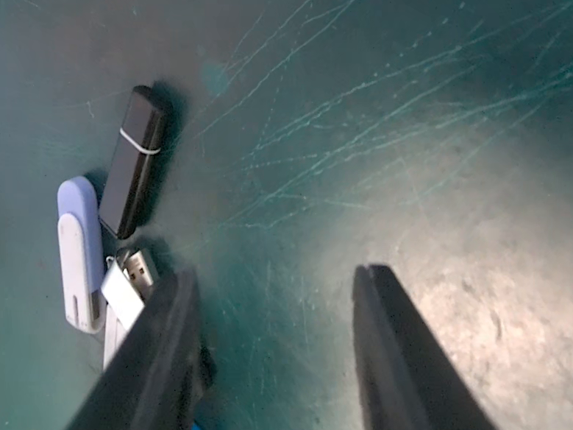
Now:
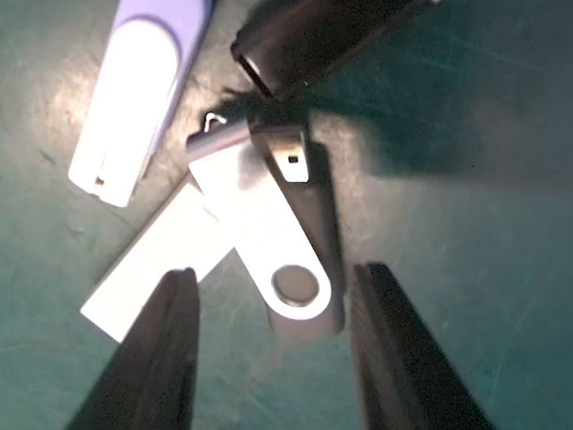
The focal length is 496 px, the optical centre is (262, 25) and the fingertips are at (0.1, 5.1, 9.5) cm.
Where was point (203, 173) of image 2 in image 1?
[108, 294]
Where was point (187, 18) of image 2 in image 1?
[79, 206]
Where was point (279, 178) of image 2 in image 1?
[135, 284]
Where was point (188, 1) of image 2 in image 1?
[77, 197]
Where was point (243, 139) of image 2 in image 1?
[117, 268]
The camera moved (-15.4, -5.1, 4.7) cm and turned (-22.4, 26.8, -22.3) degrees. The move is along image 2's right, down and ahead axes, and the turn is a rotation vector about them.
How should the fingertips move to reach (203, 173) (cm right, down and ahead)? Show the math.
In image 1: (108, 294)
Lens distortion: small
Corrected for the turn = (108, 294) rotated by (22.4, -26.8, 22.3) degrees = (-257, -15)
Parallax in x = -257 - 203 = -460 px
Pixels from centre = -257 - 262 = -519 px
Depth = (focal length * move right - pixels from centre * move ahead) / parallax = (496 * (-15.4) - (-519) * 4.7) / (-460) = (-7638.4 - (-2439.3)) / (-460) = -5199.1 / (-460) = 11.3 cm
Right of the camera ≈ -1.3 cm
Down from the camera ≈ 3.1 cm
From the fingertips = (right, down, depth) - fingertips = (-1.3, 3.1, 11.3) - (0.1, 5.1, 9.5) = (-1.4, -2.0, 1.8) cm
Would the fingertips close on that exact spot? no
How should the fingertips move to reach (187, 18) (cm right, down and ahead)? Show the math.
In image 1: (79, 206)
Lens distortion: small
Corrected for the turn = (79, 206) rotated by (22.4, -26.8, 22.3) degrees = (-291, -131)
Parallax in x = -291 - 187 = -478 px
Pixels from centre = -291 - 262 = -553 px
Depth = (focal length * move right - pixels from centre * move ahead) / parallax = (496 * (-15.4) - (-553) * 4.7) / (-478) = (-7638.4 - (-2599.1)) / (-478) = -5039.3 / (-478) = 10.5 cm
Right of the camera = (x - centre x) * depth / focal length = (187 - 262) * 10.5 / 496 = -1.6 cm
Down from the camera = (y - centre y) * depth / focal length = (18 - 25) * 10.5 / 496 = -0.1 cm
From the fingertips = (right, down, depth) - fingertips = (-1.6, -0.1, 10.5) - (0.1, 5.1, 9.5) = (-1.7, -5.2, 1.0) cm
Would the fingertips close on that exact spot? no
